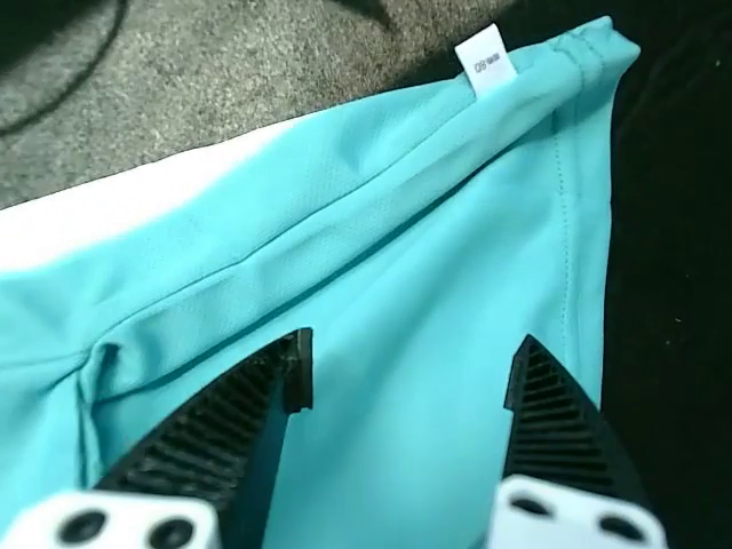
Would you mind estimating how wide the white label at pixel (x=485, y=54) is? 1.3 centimetres.
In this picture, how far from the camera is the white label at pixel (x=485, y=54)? 15.6 centimetres.
